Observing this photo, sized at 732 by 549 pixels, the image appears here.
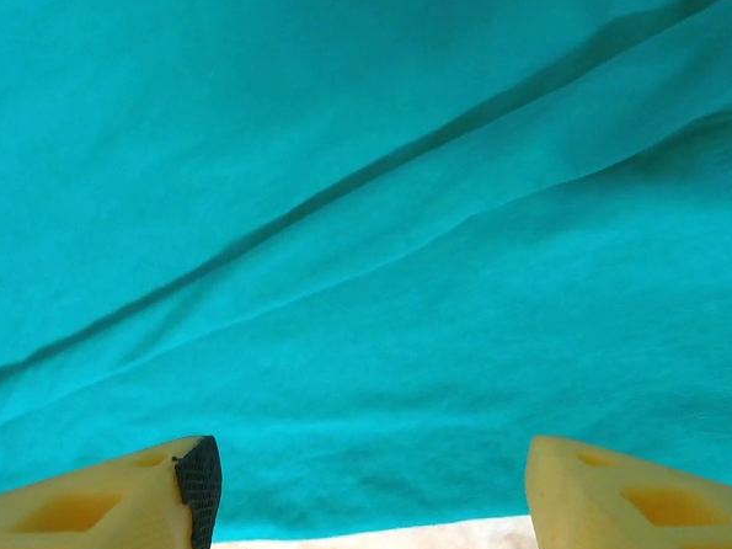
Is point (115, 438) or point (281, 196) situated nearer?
point (281, 196)

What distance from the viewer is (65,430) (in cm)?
23.7

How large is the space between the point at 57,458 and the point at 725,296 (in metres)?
0.296

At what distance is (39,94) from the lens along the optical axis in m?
0.181

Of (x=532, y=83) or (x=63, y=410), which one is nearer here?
(x=532, y=83)

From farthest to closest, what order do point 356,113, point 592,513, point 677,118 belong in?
point 356,113 → point 677,118 → point 592,513

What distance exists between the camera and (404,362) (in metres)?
0.173

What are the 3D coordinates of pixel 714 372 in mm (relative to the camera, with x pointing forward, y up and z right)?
(144, -30, 105)

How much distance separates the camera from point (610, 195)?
5.42 inches

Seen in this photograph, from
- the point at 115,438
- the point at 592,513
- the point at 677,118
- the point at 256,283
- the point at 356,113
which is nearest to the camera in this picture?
the point at 592,513

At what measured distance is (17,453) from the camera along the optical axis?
0.254 meters

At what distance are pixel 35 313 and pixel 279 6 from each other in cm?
17.3

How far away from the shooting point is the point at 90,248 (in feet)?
0.648

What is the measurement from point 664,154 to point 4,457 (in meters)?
0.331

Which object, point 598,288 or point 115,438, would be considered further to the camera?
point 115,438

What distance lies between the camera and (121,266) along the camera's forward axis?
0.643ft

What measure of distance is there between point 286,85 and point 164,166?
0.057 m

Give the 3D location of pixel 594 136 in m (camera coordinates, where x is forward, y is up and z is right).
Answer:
(0.133, 0.038, 0.064)

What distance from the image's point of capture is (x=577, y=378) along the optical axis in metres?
0.157

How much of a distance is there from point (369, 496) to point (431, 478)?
0.029 m

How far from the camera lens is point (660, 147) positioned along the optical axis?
0.429 ft

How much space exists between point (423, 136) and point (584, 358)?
87 mm

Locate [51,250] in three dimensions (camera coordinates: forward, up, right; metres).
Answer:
(0.204, 0.010, -0.133)
